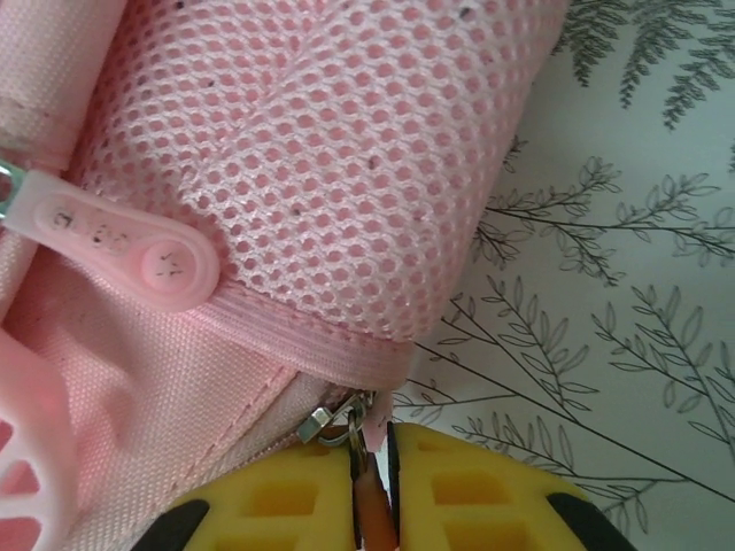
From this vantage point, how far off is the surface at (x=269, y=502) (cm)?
6.6 cm

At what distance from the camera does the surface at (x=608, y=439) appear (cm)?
10.7 cm

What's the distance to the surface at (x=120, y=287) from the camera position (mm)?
65 mm

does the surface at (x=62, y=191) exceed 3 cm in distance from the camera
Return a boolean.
True

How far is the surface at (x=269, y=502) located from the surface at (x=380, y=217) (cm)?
4.6 cm

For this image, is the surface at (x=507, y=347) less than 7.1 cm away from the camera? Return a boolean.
False

